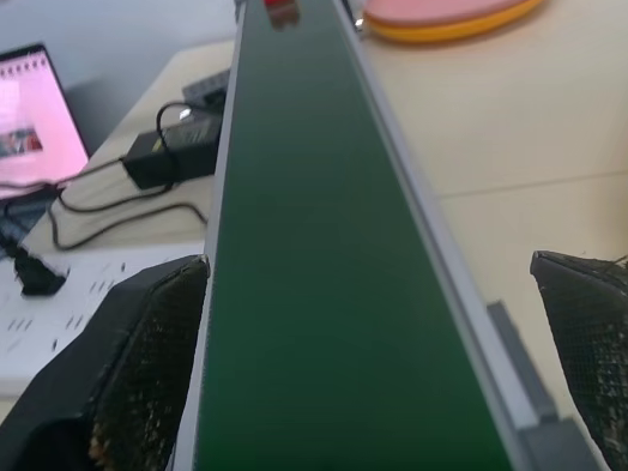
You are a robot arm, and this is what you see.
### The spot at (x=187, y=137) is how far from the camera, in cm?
Its depth is about 40.5 centimeters.

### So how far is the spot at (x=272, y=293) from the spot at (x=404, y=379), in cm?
The distance is about 6.2 centimeters.

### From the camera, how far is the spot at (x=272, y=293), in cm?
The camera is 17.5 centimeters from the spot at (x=272, y=293).

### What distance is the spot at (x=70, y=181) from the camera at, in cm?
I'd say 48.4 centimeters.

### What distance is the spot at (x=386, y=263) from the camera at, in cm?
It's about 16.9 centimeters away.

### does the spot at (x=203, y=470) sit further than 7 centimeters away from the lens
Yep

